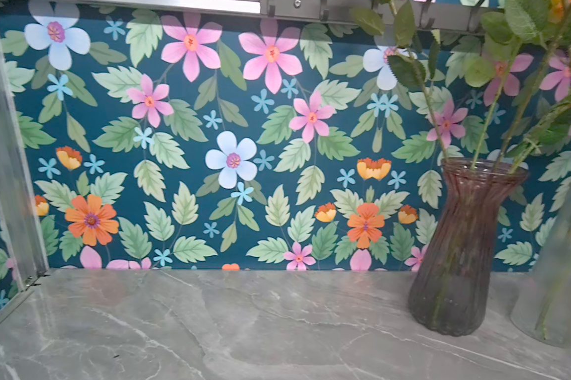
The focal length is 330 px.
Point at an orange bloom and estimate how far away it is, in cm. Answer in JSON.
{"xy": [90, 217], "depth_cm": 58.0}
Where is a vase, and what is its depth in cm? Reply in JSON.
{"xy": [561, 289], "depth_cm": 44.2}
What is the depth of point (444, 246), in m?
0.441
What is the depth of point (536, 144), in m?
0.372
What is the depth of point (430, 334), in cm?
46.2
